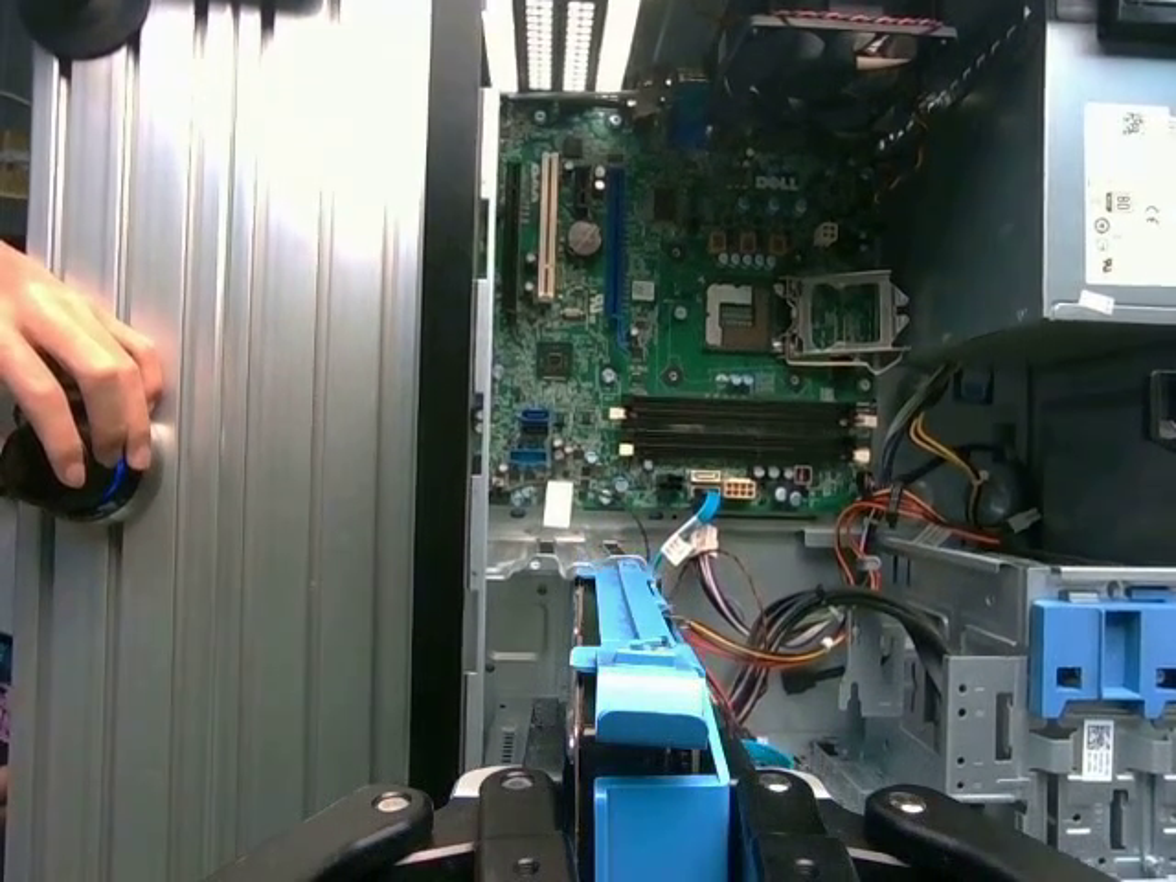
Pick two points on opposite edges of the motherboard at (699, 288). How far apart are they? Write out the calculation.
True span ≈ 21.8 cm
Endpoints: (690, 504), (706, 144)
Span in the image = sqrt((706 - 690)^2 + (504 - 144)^2) = 360 px
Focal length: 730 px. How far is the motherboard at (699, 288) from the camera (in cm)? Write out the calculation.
Distance = focal length * true span / span in the image = 730 * 21.8 / 360 = 44.2 cm
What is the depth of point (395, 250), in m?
0.45
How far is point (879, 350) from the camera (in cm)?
42.2
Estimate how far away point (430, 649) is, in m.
0.27
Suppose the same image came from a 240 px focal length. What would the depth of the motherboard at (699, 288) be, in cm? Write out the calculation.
Distance = focal length * true span / span in the image = 240 * 21.8 / 360 = 14.5 cm
